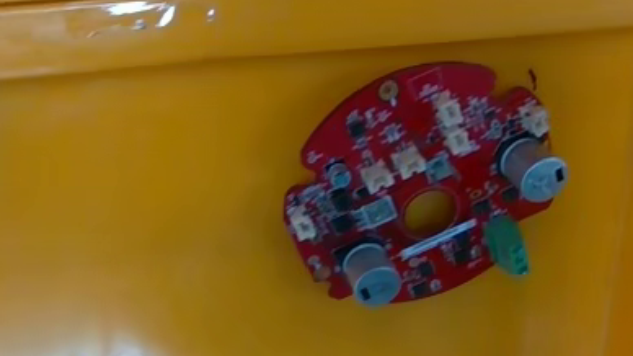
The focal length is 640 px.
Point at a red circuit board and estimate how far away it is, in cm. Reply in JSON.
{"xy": [366, 165], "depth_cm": 20.4}
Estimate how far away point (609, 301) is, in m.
0.25
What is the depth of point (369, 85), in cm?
19.7
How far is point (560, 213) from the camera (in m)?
0.23
